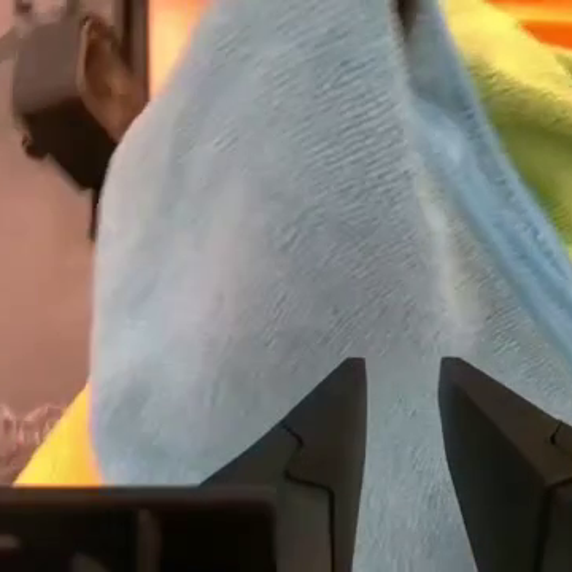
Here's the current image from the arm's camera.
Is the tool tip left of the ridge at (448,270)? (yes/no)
yes

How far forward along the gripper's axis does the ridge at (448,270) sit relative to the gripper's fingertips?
approx. 3.9 cm

